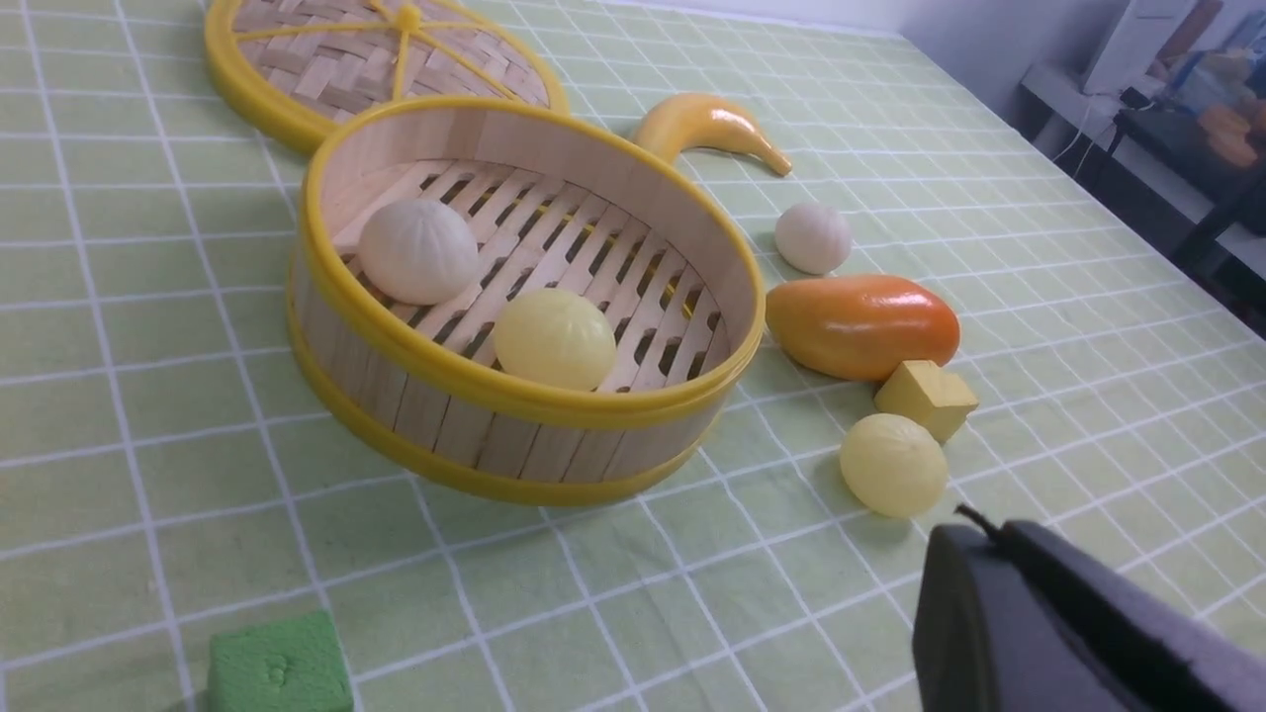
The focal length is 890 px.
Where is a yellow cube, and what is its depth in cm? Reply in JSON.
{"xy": [925, 394], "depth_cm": 49.6}
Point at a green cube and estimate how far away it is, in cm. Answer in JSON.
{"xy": [279, 673], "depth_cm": 26.7}
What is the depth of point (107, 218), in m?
0.414
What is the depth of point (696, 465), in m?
0.442
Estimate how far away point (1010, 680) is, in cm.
8.3
